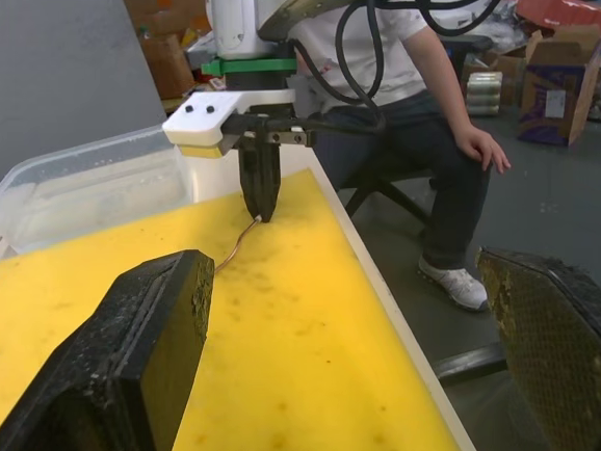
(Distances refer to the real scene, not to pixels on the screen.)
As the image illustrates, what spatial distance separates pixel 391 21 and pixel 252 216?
0.709 metres

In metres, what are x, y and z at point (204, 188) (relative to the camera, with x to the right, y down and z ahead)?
(-0.105, -0.039, 0.454)

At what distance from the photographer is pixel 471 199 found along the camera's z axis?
39.60 inches

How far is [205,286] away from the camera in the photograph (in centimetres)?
9.7

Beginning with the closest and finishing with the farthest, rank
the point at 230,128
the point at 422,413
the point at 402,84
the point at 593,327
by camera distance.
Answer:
the point at 593,327, the point at 422,413, the point at 230,128, the point at 402,84

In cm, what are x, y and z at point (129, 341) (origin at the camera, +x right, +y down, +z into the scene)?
(-2.6, 1.8, 6.3)

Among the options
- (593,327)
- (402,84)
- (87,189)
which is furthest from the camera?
(402,84)

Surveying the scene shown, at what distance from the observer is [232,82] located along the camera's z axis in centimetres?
33.1

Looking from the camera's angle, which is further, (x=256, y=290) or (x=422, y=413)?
(x=256, y=290)

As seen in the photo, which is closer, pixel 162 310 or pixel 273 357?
pixel 162 310

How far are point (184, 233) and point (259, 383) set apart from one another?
0.611ft

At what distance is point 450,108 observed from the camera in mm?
935

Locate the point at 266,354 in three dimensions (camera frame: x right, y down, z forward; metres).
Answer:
(-0.021, 0.080, 0.252)

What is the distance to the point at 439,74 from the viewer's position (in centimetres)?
91.5

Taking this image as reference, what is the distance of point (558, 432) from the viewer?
70 millimetres

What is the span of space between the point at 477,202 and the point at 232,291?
0.871 metres

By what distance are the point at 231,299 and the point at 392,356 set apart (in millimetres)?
122

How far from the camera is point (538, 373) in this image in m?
0.075

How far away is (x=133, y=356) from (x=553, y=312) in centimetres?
6.8

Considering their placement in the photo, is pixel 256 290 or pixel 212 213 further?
pixel 212 213

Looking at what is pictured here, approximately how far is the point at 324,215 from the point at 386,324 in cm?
13.2

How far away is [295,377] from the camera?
23.5 centimetres

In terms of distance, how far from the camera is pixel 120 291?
0.075m
